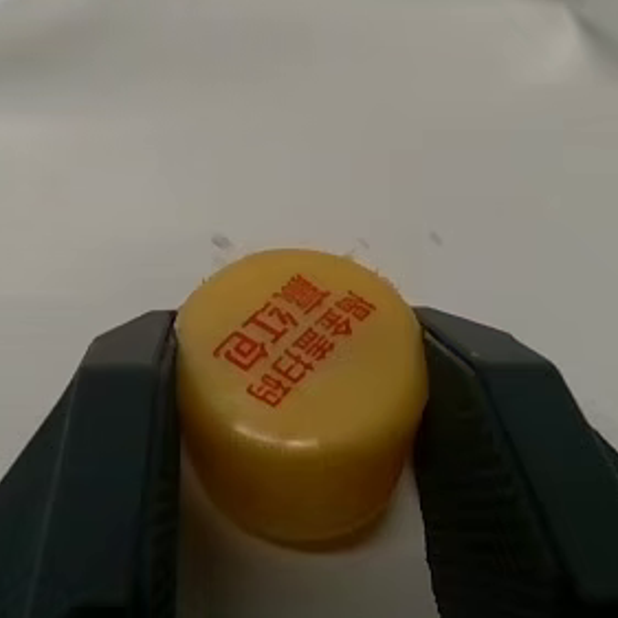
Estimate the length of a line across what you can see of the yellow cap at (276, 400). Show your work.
Real size ≈ 2.4 cm
Edge pixels: (181, 400), (425, 400)
Size in the image = 425 - 181 = 244 px
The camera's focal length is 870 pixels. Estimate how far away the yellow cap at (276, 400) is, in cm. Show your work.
Depth = focal length * real size / size in the image = 870 * 2.4 / 244 = 8.6 cm
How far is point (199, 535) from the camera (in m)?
0.098
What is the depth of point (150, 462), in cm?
6.9
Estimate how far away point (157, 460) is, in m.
0.070
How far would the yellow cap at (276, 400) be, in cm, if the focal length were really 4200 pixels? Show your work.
Depth = focal length * real size / size in the image = 4200 * 2.4 / 244 = 41.3 cm
